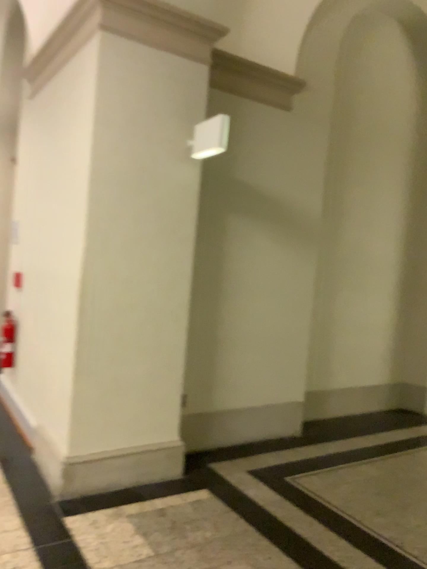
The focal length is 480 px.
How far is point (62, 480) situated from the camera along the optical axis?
2.86m

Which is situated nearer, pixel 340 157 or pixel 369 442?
pixel 369 442

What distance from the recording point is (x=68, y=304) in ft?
9.88

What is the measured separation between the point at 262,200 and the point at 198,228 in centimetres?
66

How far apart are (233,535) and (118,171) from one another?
7.22ft

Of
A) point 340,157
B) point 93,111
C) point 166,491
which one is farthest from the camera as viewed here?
point 340,157

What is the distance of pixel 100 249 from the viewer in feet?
9.58

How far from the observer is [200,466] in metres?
3.46

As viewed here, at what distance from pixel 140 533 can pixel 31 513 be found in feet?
2.07

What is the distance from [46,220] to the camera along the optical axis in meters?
3.58

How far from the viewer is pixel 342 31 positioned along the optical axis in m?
4.39

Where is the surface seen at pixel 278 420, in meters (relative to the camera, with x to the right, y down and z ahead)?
(0.56, 1.21, 4.23)

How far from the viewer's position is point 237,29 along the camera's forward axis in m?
3.63

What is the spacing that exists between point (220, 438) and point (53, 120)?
9.24 feet

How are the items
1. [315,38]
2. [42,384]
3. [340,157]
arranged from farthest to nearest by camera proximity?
[340,157]
[315,38]
[42,384]

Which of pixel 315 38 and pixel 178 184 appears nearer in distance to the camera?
pixel 178 184

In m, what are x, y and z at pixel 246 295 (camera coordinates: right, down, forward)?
(0.27, 0.11, 3.95)

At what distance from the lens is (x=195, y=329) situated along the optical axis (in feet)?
12.2

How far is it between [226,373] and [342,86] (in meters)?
3.15

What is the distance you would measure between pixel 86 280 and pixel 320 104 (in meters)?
2.69

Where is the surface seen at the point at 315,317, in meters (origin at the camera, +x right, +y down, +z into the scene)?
(1.00, 0.35, 4.75)

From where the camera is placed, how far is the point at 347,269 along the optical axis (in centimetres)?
495

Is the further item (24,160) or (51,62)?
(24,160)
